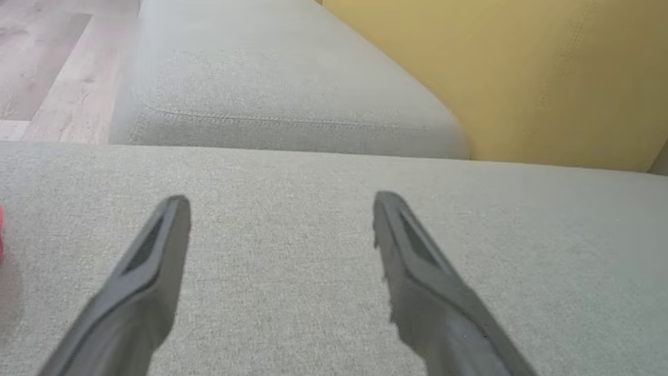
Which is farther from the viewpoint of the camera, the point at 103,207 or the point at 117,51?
the point at 117,51

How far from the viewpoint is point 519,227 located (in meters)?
0.437

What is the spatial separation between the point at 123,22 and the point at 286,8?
130.0cm

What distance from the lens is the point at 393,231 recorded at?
9.5 centimetres

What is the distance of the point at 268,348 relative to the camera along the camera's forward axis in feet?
0.868

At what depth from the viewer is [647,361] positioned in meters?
0.327

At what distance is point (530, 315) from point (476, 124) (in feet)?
1.837

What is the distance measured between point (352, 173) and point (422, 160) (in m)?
0.114

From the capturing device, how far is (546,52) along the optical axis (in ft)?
2.366

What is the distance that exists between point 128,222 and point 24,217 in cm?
7.4

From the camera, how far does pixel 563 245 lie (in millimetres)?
424

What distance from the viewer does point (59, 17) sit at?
1.959 meters

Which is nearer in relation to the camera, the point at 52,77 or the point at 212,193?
the point at 212,193

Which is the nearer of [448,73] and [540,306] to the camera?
[540,306]

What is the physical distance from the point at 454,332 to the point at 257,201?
325mm

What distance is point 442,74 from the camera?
940mm

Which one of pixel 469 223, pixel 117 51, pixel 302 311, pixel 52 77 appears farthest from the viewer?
pixel 117 51

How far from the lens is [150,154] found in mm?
437

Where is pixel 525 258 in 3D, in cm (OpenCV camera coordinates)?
(15.2, 5.6, 39.4)

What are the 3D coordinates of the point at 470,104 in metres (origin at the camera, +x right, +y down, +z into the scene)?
(0.242, -0.151, 0.861)

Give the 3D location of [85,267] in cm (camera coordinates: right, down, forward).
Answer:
(-15.9, 5.1, 28.3)

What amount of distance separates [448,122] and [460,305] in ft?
2.459

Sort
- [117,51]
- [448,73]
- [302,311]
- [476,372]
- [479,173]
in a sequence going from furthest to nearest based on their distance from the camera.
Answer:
1. [117,51]
2. [448,73]
3. [479,173]
4. [302,311]
5. [476,372]
